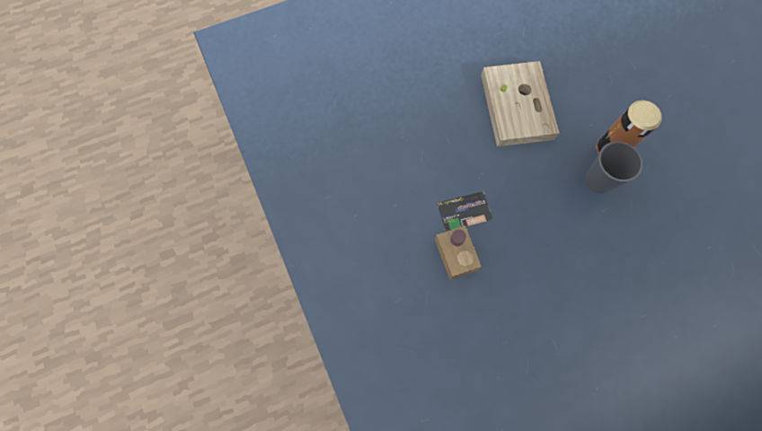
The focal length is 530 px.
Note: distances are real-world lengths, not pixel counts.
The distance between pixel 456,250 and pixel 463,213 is 0.080 m.
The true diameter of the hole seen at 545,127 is 0.016 m.
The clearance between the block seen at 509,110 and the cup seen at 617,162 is 0.079 m.
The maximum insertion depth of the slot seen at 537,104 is 0.021 m.
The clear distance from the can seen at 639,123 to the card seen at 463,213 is 0.224 m.
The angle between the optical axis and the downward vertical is 18 deg.
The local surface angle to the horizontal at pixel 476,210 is 0 deg.
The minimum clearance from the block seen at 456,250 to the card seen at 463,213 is 0.005 m.
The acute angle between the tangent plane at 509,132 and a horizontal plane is 0 deg.
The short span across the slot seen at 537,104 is 0.013 m.
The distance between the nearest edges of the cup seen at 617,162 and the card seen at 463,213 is 0.181 m.
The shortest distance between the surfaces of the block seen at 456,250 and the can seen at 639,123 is 0.290 m.
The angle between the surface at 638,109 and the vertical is 89 deg.
